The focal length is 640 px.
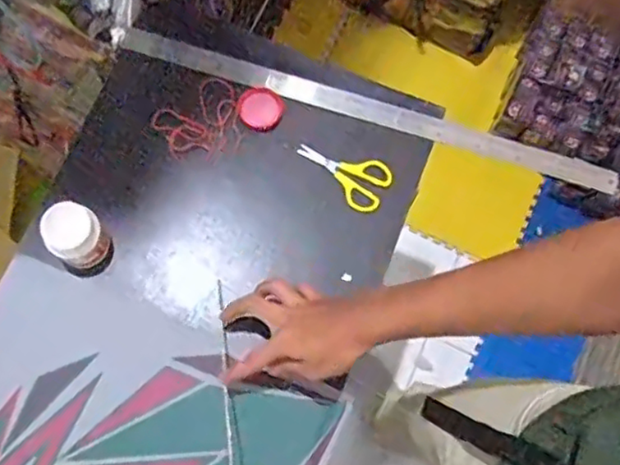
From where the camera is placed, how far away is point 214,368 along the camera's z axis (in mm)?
697

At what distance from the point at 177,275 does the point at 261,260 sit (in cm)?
9.8

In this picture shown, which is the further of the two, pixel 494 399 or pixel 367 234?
pixel 367 234

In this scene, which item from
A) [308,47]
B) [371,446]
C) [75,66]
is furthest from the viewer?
[308,47]

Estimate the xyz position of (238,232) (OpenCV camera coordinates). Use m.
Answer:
(-0.083, 0.000, 0.736)

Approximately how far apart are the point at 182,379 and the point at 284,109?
340 millimetres

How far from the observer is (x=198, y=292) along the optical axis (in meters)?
0.721

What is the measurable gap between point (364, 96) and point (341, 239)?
18.4 centimetres

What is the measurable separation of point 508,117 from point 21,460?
47.36 inches

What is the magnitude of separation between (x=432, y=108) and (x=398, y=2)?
0.874 m

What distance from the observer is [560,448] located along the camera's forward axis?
455mm

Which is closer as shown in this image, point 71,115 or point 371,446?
point 71,115

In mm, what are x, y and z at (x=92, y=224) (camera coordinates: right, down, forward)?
(-224, -8, 646)

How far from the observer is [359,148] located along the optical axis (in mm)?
774

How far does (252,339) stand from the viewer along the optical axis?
70.8 centimetres

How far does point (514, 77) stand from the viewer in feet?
4.976

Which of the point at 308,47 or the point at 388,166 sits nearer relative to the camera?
the point at 388,166

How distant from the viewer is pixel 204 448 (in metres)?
0.678

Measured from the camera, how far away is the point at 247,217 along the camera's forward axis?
740 millimetres

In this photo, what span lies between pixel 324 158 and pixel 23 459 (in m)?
0.471

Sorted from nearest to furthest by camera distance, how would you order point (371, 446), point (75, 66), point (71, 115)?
point (75, 66), point (71, 115), point (371, 446)

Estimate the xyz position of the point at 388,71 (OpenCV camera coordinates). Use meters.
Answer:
(0.219, -0.454, 1.800)

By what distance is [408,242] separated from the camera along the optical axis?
1.501 m
